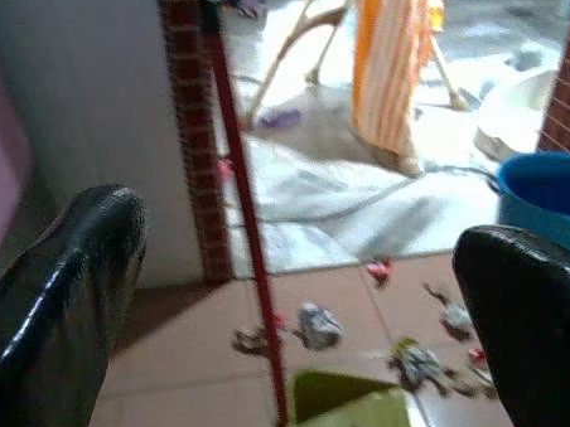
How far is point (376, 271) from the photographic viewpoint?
1.292m

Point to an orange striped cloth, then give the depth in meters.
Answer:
(397, 20), 1.507 meters

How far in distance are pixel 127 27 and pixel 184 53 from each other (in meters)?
0.111

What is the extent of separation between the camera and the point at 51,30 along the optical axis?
0.897m

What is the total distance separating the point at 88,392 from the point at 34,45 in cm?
98.9

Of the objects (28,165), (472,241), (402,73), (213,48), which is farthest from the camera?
(402,73)

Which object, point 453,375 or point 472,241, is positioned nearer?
point 472,241

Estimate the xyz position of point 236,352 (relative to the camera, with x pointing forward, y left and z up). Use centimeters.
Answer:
(112.0, 10.7, -30.4)

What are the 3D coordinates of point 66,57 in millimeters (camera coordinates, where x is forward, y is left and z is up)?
(925, 406, 290)

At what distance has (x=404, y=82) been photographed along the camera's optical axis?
1.568m

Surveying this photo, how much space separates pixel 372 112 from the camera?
64.66 inches

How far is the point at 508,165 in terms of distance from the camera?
122.9 centimetres

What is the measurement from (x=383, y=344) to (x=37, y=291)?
112.4 centimetres

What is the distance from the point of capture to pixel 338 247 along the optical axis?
138.1 cm

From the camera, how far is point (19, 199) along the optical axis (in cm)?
80.3

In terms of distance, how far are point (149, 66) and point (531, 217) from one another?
33.56 inches

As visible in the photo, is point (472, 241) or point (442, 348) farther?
point (442, 348)

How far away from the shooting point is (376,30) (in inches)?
60.57
